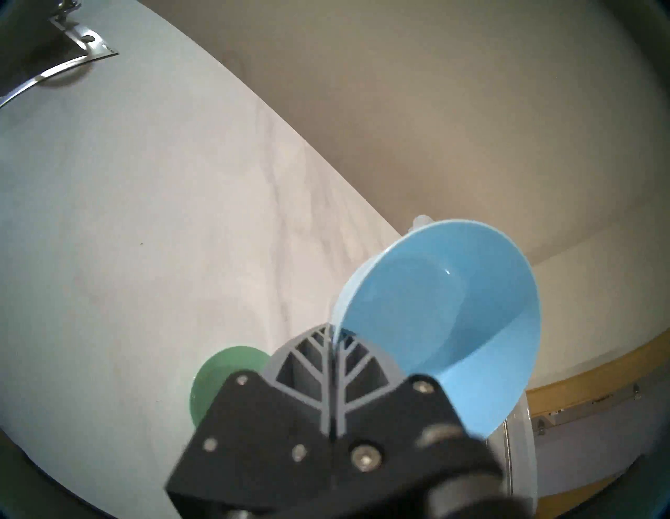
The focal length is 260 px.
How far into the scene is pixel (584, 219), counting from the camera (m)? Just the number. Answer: 0.943
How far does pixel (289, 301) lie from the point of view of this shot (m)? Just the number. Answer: 0.429
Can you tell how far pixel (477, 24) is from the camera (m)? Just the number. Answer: 0.615
